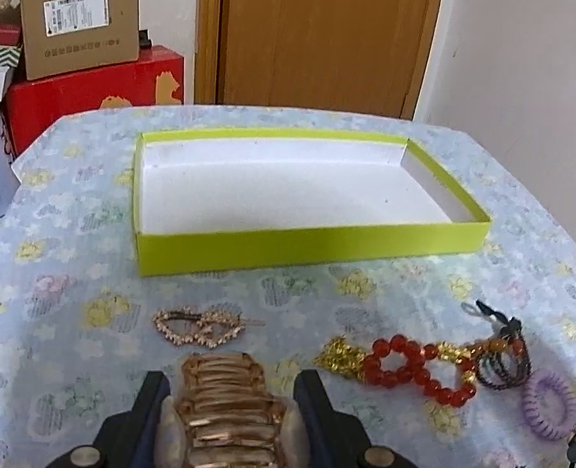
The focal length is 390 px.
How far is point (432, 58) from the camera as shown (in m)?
1.390

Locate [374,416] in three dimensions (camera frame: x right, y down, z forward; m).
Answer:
(0.047, 0.091, 0.184)

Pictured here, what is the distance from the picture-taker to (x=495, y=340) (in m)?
0.227

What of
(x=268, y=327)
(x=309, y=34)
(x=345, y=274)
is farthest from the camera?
(x=309, y=34)

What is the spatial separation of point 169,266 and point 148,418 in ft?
0.522

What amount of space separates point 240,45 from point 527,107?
0.973 metres

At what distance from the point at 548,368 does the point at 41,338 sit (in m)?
0.334

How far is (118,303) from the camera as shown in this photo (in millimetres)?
215

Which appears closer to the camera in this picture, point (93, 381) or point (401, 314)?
point (93, 381)

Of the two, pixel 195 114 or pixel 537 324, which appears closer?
pixel 537 324

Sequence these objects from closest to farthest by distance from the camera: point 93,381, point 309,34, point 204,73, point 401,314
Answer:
point 93,381
point 401,314
point 204,73
point 309,34

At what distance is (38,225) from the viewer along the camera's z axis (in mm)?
258

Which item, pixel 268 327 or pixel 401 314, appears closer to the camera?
pixel 268 327

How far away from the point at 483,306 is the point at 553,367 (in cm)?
7.6

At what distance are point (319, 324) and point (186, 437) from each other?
152 millimetres

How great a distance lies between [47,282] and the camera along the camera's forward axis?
21.6cm

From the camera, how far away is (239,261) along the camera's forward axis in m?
0.244

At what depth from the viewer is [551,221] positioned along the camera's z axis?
0.408m

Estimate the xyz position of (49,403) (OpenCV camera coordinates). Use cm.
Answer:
(-11.6, 8.2, 15.4)

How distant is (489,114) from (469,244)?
49.09 inches

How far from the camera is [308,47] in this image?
42.79 inches

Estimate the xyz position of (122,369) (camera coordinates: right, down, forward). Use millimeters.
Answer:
(-84, 69, 180)

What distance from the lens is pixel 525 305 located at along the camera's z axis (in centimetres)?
27.6
